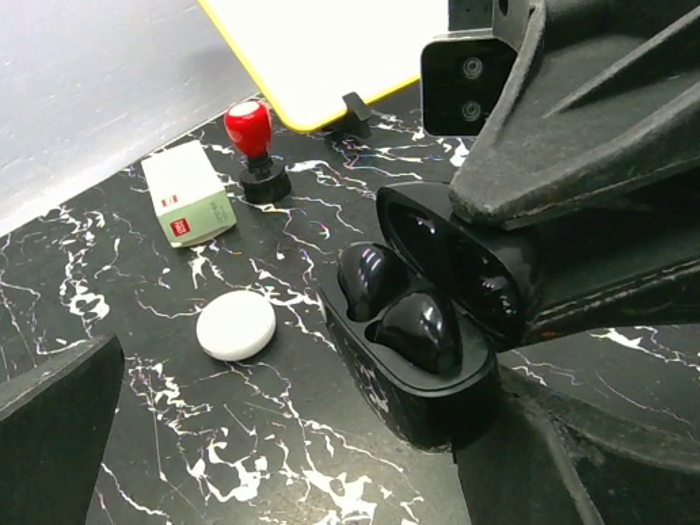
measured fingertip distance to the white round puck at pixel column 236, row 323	18 centimetres
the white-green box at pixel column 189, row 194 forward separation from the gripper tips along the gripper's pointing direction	23 centimetres
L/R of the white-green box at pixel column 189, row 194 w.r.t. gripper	left
